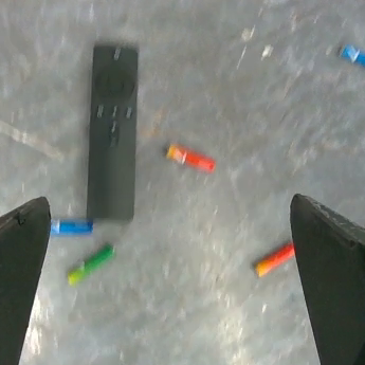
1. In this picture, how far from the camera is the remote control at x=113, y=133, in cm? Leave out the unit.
34.5
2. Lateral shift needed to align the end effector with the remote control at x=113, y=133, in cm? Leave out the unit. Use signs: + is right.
-4.8
